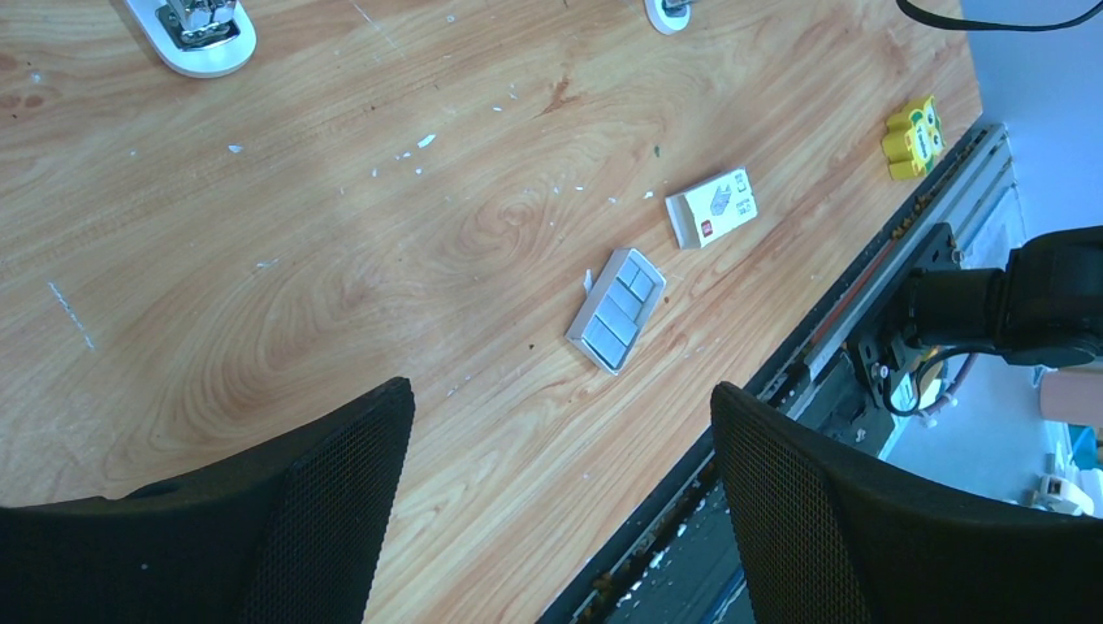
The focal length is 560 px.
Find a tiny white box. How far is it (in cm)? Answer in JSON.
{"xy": [710, 208], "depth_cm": 30.7}
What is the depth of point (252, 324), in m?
0.194
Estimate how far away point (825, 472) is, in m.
0.085
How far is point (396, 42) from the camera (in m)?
0.221
